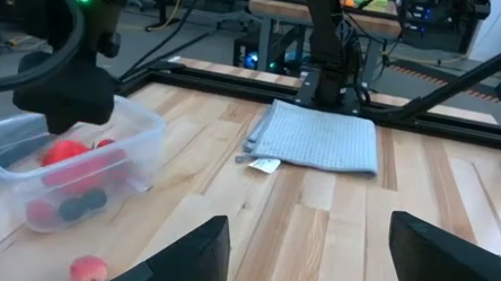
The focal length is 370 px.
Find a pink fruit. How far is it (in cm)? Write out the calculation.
Location: (88, 268)
Edges: (70, 273), (107, 273)
Size in pixels = 107 - 70 = 37 px
Physical size: about 3.0 cm
Distance from the camera = focal length * physical size / size in pixels = 370 * 3.0 / 37 = 30.0 cm
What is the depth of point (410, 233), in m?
0.092
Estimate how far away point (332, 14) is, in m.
0.545
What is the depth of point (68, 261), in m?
0.343
